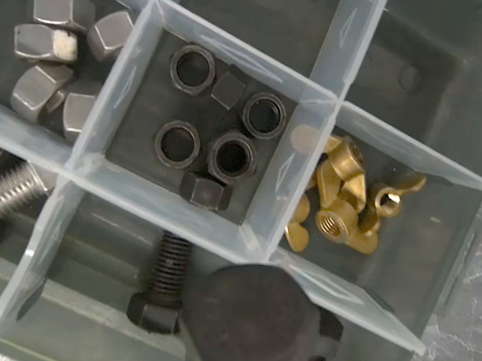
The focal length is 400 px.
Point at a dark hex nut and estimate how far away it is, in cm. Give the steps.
Pixel: (201, 190)
Edge pixels: (181, 184), (230, 200)
Size in pixels = sqrt((230 - 181)**2 + (200 - 184)**2) = 52 px
Real size ~ 2.3 cm
Distance = focal length * real size / size in pixels = 400 * 2.3 / 52 = 17.7 cm
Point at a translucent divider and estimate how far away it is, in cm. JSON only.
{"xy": [361, 123], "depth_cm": 16.2}
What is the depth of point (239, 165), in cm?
18.3
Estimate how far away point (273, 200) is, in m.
0.16
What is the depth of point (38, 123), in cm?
17.1
